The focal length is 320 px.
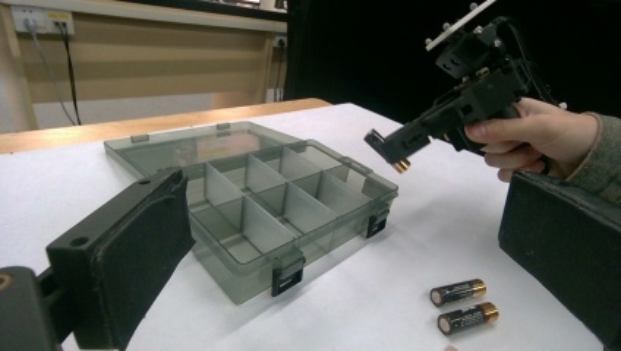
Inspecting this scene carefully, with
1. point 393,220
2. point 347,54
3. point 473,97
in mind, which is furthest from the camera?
point 347,54

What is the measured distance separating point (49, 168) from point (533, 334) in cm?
46.7

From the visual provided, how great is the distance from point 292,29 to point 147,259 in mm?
1057

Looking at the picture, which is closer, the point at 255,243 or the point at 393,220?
the point at 255,243

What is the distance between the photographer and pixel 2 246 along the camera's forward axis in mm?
235

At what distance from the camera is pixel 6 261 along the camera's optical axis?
0.735 ft

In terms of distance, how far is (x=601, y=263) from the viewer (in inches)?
2.42

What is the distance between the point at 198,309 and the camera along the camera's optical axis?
0.211m

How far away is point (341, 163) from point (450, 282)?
16.6cm

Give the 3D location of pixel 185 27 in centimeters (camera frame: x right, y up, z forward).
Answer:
(-55.2, 65.5, 138.9)

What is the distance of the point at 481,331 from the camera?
23.4 cm

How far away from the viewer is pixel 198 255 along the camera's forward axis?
242 millimetres

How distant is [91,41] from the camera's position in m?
1.223

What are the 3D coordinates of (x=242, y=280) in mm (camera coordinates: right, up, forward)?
(-44, -67, 205)

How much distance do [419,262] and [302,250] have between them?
0.119 m

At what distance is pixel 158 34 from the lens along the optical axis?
1.343m

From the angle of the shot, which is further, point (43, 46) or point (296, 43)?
point (43, 46)
